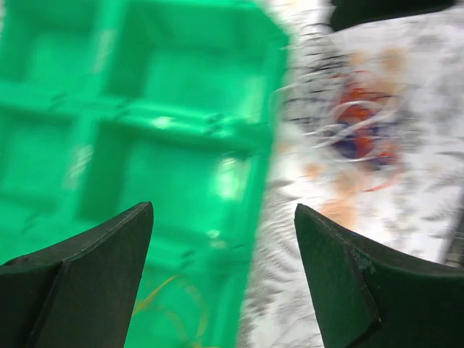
**Side offset from my fingertips to the glossy green plastic tray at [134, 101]? Answer in mm.**
Left: 85 mm

**What distance is the glossy green plastic tray from the camera at? Answer in mm.**
265 mm

